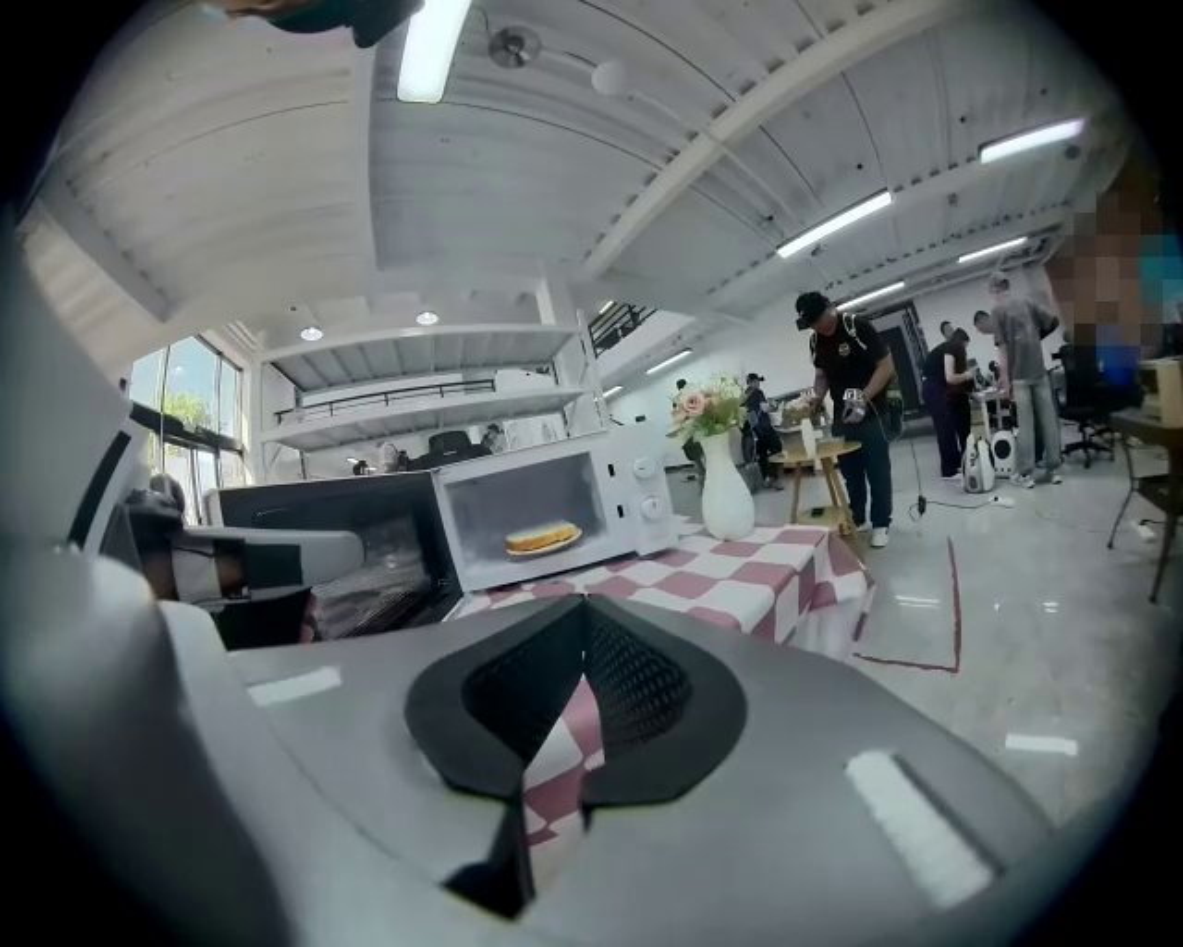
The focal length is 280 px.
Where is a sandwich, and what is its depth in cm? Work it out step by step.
Location: (542, 539)
Endpoints: (508, 547), (573, 527)
Apparent size = √((573 - 508)² + (547 - 527)²) = 68 px
Physical size ≈ 13.0 cm
Depth = focal length · physical size / apparent size = 280 · 13.0 / 68 = 53.5 cm
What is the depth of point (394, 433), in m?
1.623
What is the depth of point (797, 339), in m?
3.141
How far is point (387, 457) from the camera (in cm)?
289.8
